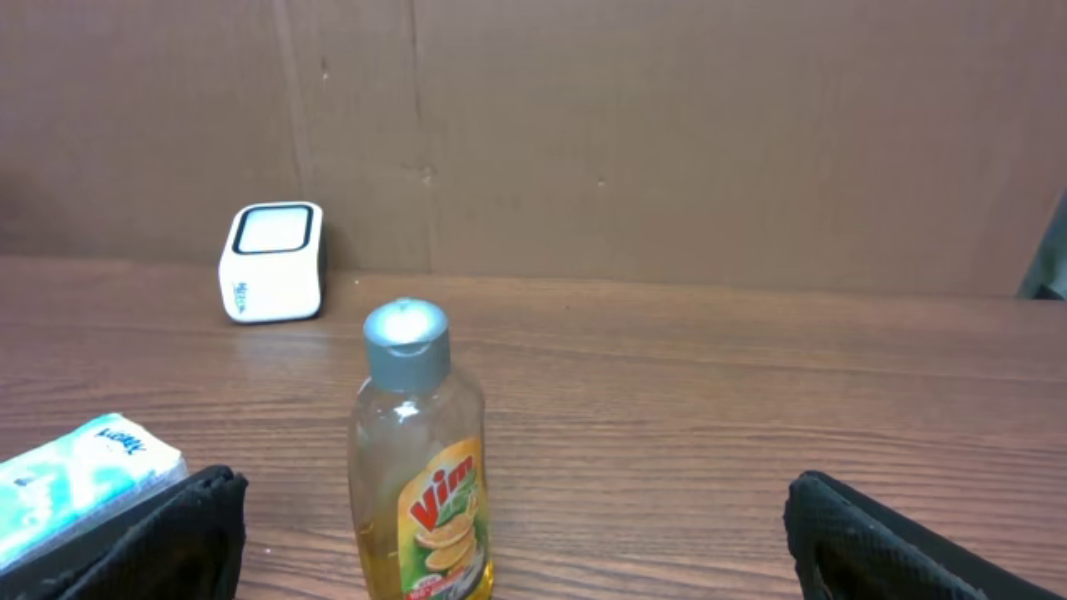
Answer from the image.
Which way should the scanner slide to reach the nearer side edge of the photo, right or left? left
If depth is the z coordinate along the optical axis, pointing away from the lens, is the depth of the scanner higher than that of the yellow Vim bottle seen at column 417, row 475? yes
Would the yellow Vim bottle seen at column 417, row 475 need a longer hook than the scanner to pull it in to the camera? no
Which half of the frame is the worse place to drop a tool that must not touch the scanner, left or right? left
